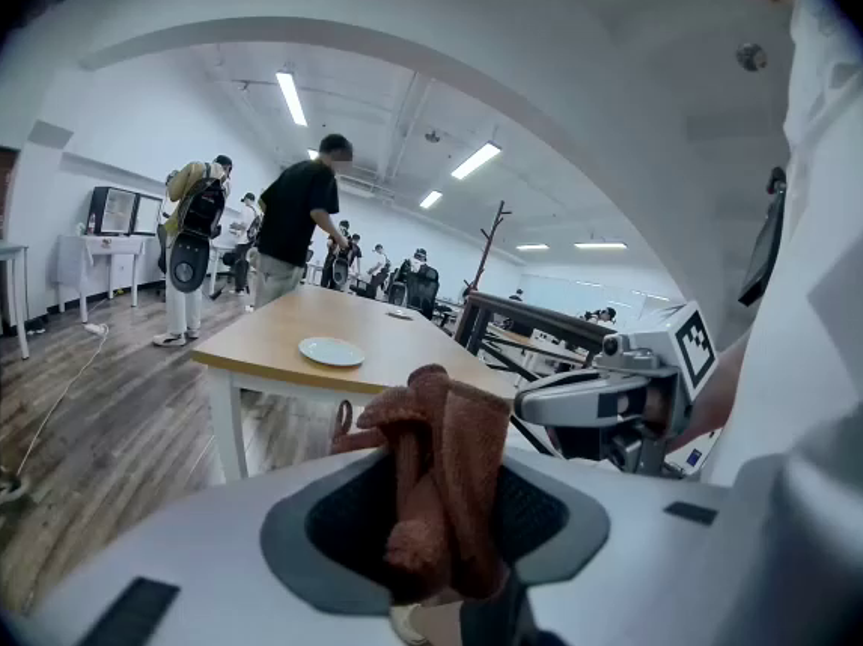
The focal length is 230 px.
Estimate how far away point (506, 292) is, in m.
5.459
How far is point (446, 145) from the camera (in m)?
3.065
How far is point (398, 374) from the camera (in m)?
0.484
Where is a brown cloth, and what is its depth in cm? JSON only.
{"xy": [442, 428], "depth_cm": 8.3}
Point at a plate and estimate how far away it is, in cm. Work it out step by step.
Location: (338, 353)
Opposite edges: (298, 346), (363, 357)
Apparent span = sqrt((363 - 298)**2 + (357 - 346)**2) = 66 px
Physical span ~ 14.4 cm
Distance = focal length * physical span / apparent span = 230 * 14.4 / 66 = 50.2 cm
